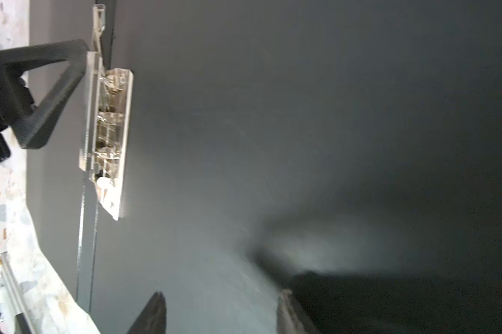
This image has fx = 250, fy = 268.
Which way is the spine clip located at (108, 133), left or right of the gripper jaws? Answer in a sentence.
To line up with the spine clip located at (108, 133), the gripper must shift left.
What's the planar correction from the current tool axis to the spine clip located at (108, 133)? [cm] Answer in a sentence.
The in-plane displacement from the gripper axis to the spine clip located at (108, 133) amounts to 8.2 cm to the left and 2.0 cm up.
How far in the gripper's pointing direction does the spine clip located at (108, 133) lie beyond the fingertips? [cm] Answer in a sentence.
The fingertips would come level with the spine clip located at (108, 133) after a forward move of 11.5 cm.
